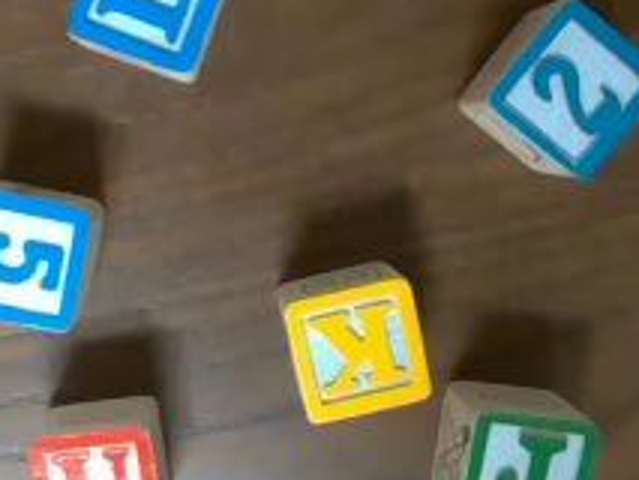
What is the depth value of pixel x=349, y=346? No need to be exact. Use a full sentence. -> The range from the camera to pixel x=349, y=346 is 9 inches.
What depth would a depth sensor at the camera report for pixel x=583, y=94? No need to be exact. Use a full sentence. -> The camera sees pixel x=583, y=94 at a depth of 9 inches.
From pixel x=553, y=436, how far is pixel x=526, y=13? No need to be exact. Use a full sentence. -> In the real scene, pixel x=553, y=436 and pixel x=526, y=13 are separated by 4 inches, point to point.
What's the depth to pixel x=367, y=406? No need to be exact. Use a full sentence. -> The camera sees pixel x=367, y=406 at a depth of 9 inches.
please estimate depth for pixel x=553, y=436
No need to be exact. Use a full sentence. -> From where the picture was taken, pixel x=553, y=436 is about 9 inches away.
distance from camera to pixel x=91, y=397? No need to be exact. Use a full sentence. -> By my estimate, pixel x=91, y=397 is 10 inches from the camera.
how far away is pixel x=517, y=7 from the camera in this shot
No need to be exact. Use a full sentence. -> The camera is separated from pixel x=517, y=7 by 10 inches.
